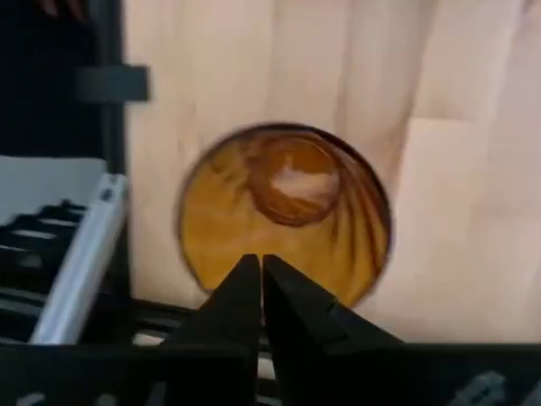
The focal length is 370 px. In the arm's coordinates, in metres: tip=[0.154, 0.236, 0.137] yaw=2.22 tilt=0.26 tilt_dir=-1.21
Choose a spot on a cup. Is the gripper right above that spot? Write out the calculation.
Cup: pixel (285, 214)
Going straight down, the gripper lands at: (300, 172)
Error right in the picture: about -0.009 m
Error up in the picture: about -0.030 m
Picture right, in the arm's axes = (cos(yaw), sin(yaw)) = (cos(2.22), sin(2.22)) = (-0.605, 0.797)
Picture up, in the arm's axes = (-sin(yaw), cos(yaw)) = (-0.797, -0.605)
Move = error right * picture right + error up * picture up = -0.009 * (-0.605, 0.797) + (-0.030) * (-0.797, -0.605) = (0.029, 0.011) m
New position = tip + move = (0.154, 0.236) + (0.029, 0.011) = (0.183, 0.247) m
Length of the move = sqrt(0.029^2 + 0.011^2) = 0.031 m
Lined up (within 0.02 m)? 0.031 >= 0.02, so no
